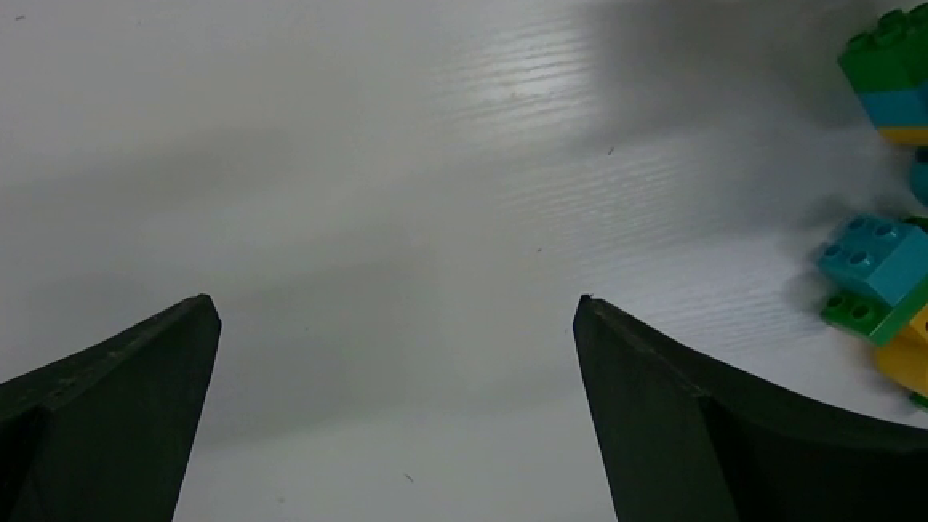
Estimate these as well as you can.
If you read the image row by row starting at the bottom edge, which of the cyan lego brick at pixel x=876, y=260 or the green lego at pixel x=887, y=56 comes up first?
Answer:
the cyan lego brick
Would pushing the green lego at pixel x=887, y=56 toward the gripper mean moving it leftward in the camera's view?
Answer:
yes
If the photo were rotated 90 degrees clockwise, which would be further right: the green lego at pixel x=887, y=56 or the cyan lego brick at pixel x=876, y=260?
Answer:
the green lego
